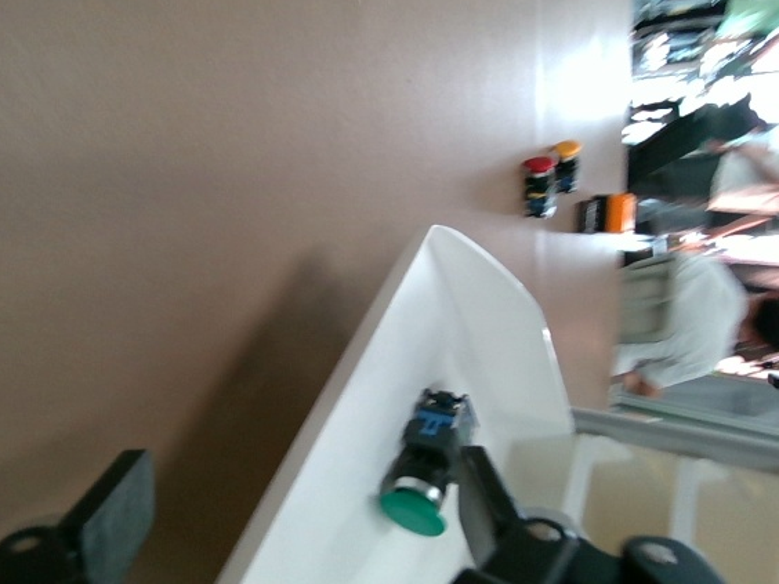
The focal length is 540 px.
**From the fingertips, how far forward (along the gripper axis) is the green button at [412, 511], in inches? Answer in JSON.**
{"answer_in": 5.1}

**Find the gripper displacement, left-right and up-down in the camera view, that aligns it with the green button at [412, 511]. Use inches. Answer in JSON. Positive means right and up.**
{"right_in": 2.0, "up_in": -3.7}

